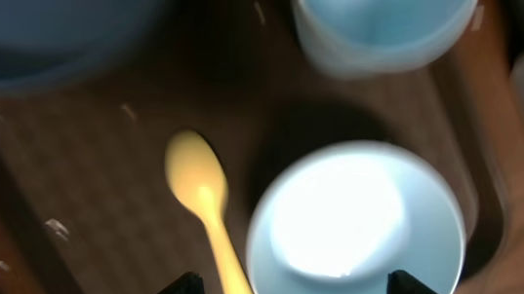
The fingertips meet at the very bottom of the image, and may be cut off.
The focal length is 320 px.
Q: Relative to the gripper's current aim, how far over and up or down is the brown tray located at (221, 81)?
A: left 42 mm, up 39 mm
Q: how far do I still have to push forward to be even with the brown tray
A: 128 mm
